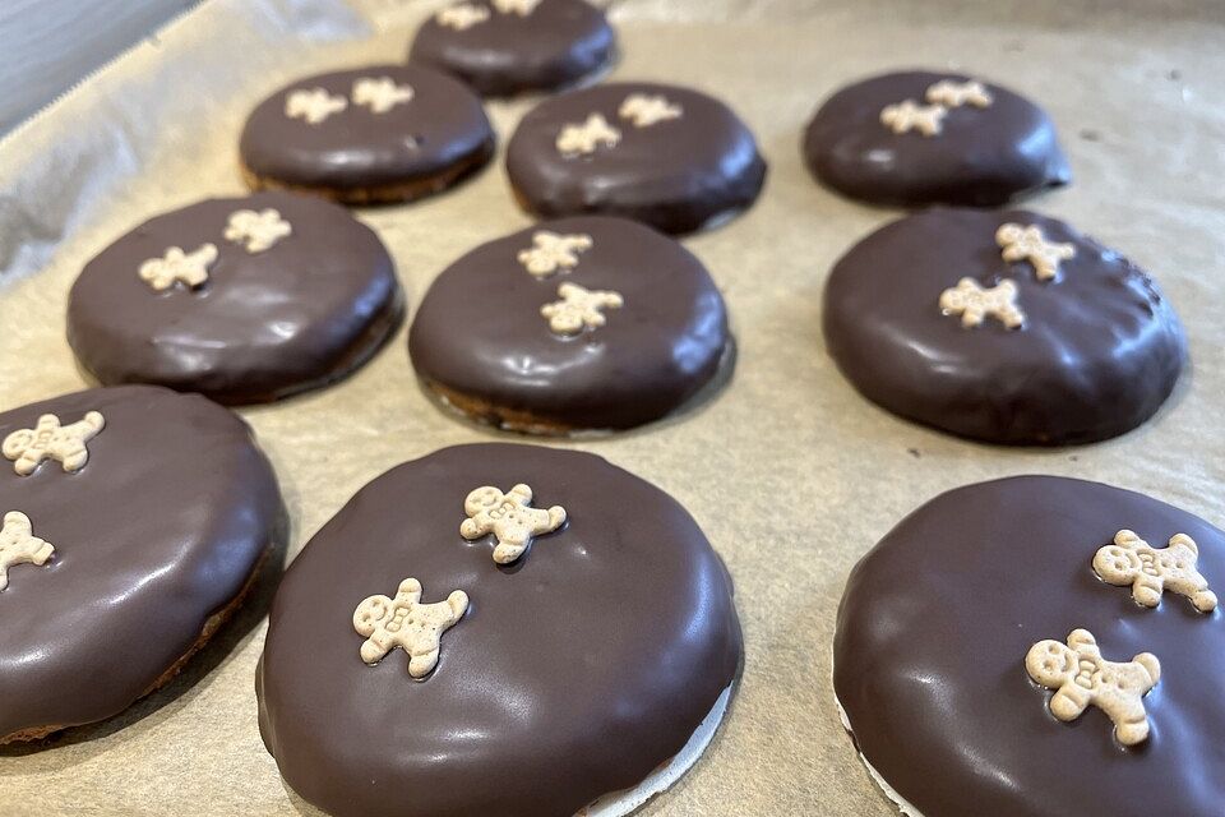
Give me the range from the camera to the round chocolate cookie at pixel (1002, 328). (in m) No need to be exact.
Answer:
0.29 metres
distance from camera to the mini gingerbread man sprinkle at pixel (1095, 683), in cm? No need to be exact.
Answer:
23 centimetres
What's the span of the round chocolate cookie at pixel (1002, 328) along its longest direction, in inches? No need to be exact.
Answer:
3 inches
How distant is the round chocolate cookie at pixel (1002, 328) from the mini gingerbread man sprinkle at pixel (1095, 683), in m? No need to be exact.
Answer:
0.08 metres
